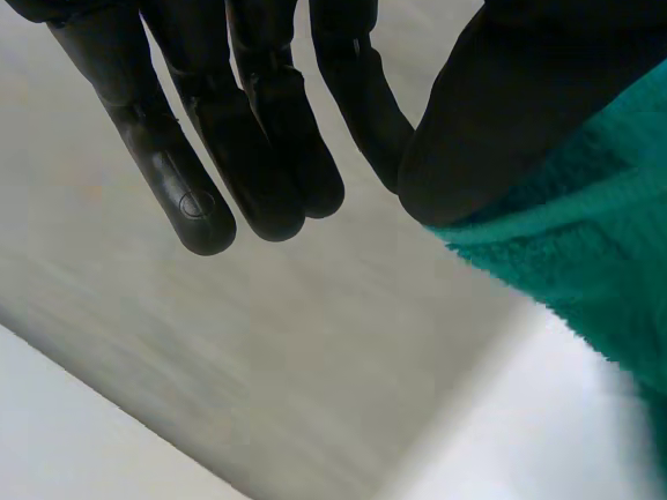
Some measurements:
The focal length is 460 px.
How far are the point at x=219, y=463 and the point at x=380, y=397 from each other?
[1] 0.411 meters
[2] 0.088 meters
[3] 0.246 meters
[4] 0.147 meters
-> 3
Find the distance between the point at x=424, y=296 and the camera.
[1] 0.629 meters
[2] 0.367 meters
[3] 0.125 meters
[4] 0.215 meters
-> 1
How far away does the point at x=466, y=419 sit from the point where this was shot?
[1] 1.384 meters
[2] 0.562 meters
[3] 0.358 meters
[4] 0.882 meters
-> 2
